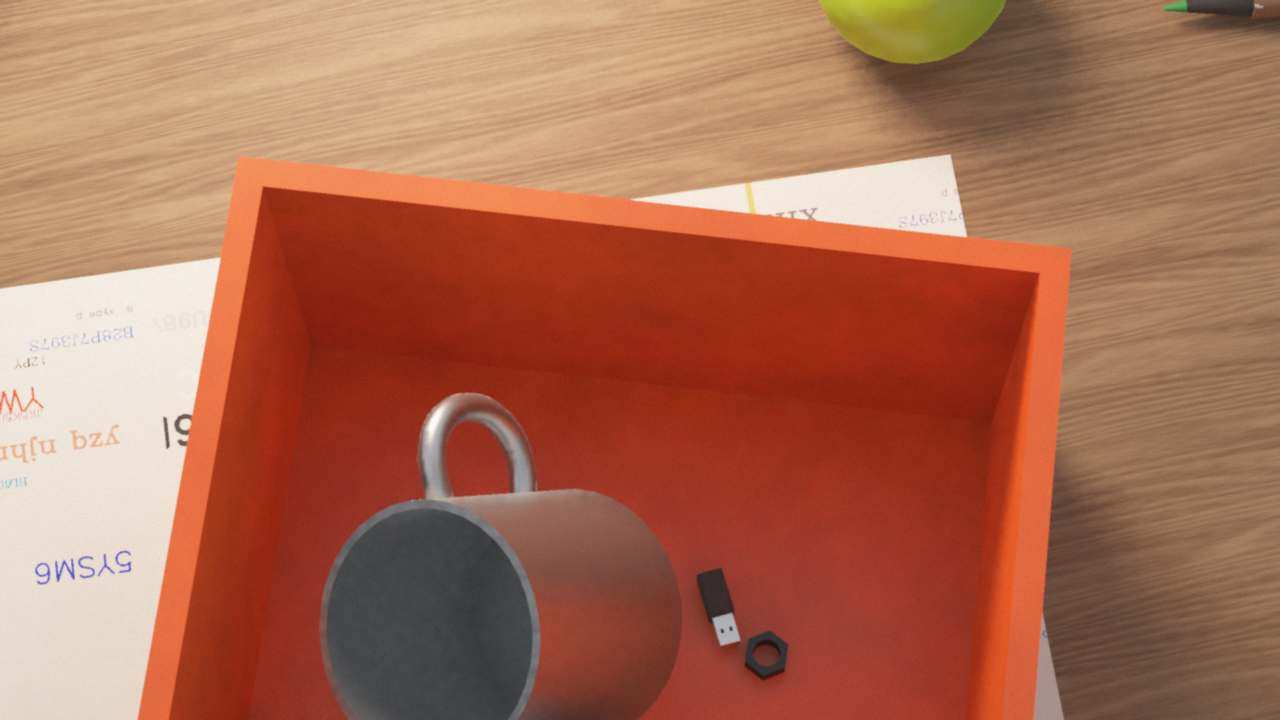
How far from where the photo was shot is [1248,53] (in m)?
1.320

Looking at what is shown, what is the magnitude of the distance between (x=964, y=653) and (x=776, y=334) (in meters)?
0.150

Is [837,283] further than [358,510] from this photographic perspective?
No

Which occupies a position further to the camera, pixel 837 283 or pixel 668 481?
pixel 668 481

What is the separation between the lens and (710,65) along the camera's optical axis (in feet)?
4.328

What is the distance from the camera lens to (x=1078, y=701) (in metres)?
1.226

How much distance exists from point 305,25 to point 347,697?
361mm

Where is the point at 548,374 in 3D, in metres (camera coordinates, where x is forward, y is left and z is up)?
(1.269, 0.037, -0.006)

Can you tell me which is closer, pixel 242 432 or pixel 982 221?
pixel 242 432

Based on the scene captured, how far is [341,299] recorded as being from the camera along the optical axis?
121.8cm

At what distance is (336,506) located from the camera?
125.0cm

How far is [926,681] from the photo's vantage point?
4.019 ft

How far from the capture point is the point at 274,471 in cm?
121.6

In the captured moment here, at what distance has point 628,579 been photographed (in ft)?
3.575

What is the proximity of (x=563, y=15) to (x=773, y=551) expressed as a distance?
25.4cm

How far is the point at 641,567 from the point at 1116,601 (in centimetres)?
23.6

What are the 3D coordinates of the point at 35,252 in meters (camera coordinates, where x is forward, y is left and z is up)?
(1.292, 0.251, 0.045)
